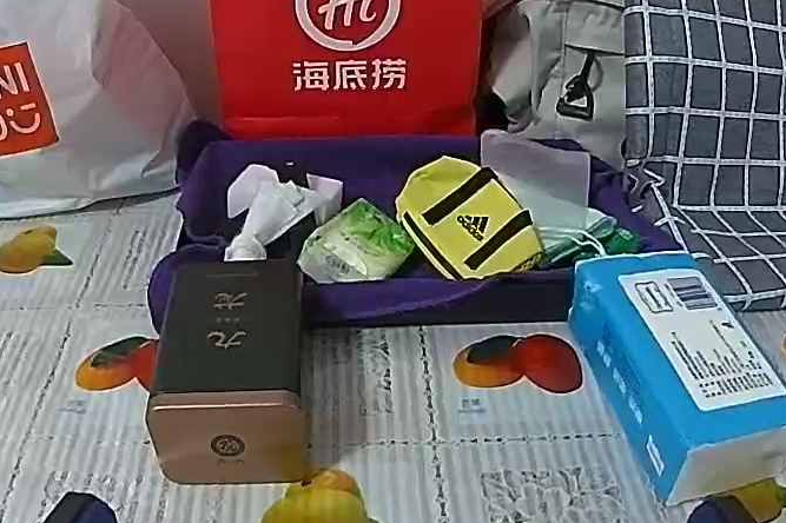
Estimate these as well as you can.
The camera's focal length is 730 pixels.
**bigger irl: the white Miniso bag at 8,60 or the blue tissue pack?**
The white Miniso bag

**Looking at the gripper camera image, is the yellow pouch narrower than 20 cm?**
Yep

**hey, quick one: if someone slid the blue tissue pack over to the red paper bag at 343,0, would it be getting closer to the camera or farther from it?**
Farther

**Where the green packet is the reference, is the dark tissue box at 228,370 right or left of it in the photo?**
Left

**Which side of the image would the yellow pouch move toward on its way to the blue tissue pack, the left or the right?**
Right

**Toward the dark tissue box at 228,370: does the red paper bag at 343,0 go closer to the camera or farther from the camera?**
Closer

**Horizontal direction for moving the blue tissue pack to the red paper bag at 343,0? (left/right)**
Left

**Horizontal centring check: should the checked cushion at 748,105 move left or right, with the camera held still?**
Left

